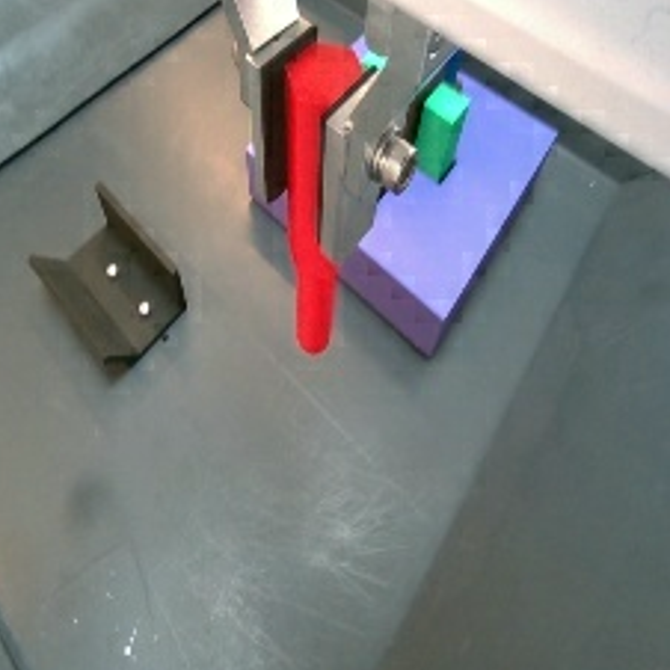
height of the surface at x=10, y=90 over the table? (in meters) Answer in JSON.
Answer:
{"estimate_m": 0.037}
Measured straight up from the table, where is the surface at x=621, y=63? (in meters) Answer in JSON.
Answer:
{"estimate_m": 0.343}
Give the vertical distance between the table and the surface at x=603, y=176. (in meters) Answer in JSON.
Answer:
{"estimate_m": 0.000}
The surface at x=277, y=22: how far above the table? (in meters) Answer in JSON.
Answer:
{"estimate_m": 0.305}
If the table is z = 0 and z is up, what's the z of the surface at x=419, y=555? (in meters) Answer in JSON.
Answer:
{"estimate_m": 0.000}
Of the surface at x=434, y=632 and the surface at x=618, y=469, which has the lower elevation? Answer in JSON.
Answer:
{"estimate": "surface at x=434, y=632"}
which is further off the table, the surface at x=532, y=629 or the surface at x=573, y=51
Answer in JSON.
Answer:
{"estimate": "surface at x=573, y=51"}
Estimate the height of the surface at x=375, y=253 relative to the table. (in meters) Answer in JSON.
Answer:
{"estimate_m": 0.054}
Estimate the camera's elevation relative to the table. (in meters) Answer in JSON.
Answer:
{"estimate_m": 0.378}
